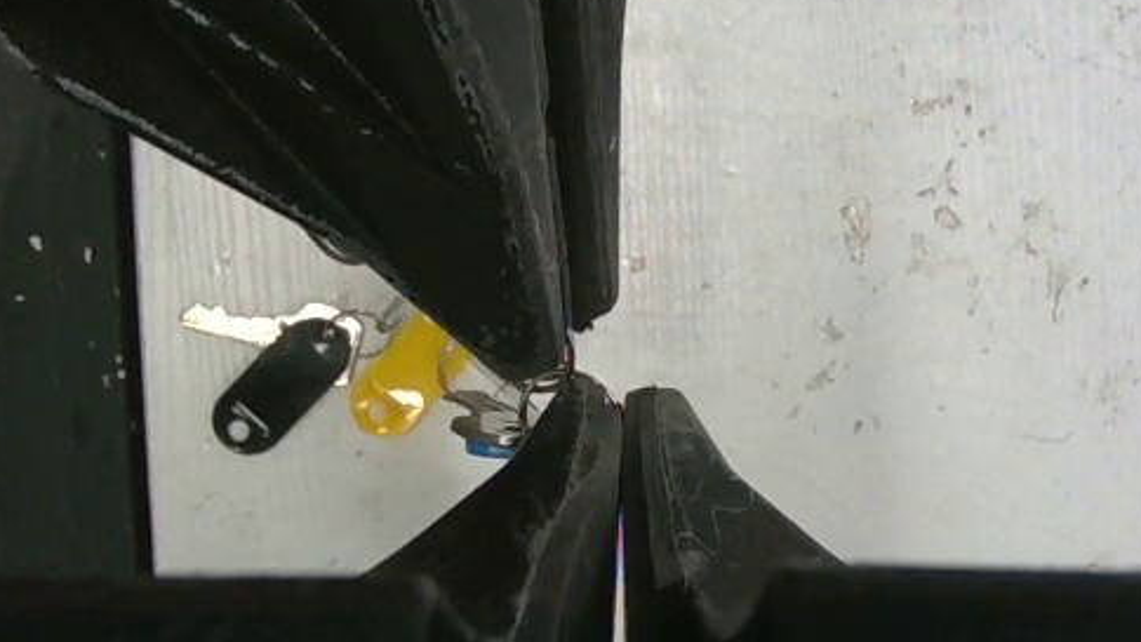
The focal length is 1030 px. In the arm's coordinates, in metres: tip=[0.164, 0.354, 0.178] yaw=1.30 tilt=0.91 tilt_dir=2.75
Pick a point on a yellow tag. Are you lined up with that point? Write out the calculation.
Yellow tag: pixel (422, 360)
Going straight down, the gripper lands at: (542, 354)
Error right in the image ≈ -0.037 m
Error up in the image ≈ -0.001 m
Image right, in the arm's axes = (cos(yaw), sin(yaw)) = (cos(1.30), sin(1.30)) = (0.267, 0.964)
Image up, in the arm's axes = (-sin(yaw), cos(yaw)) = (-0.964, 0.267)
Move = error right × image right + error up × image up = -0.037 × (0.267, 0.964) + (-0.001) × (-0.964, 0.267) = (-0.009, -0.036) m
Goal = tip + move = (0.164, 0.354) + (-0.009, -0.036) = (0.155, 0.318) m
Distance to move = √((-0.009)² + (-0.036)²) = 0.037 m
Lined up (within 0.02 m)? 0.037 ≥ 0.02, so no
